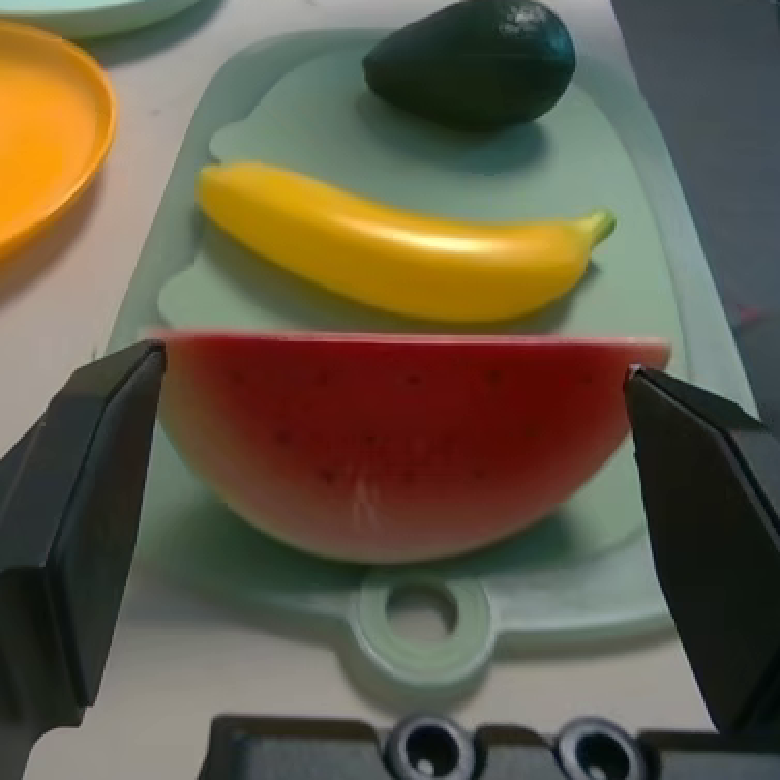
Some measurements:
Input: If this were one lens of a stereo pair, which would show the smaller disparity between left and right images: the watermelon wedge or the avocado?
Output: The avocado
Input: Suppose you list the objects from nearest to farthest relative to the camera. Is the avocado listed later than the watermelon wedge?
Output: Yes
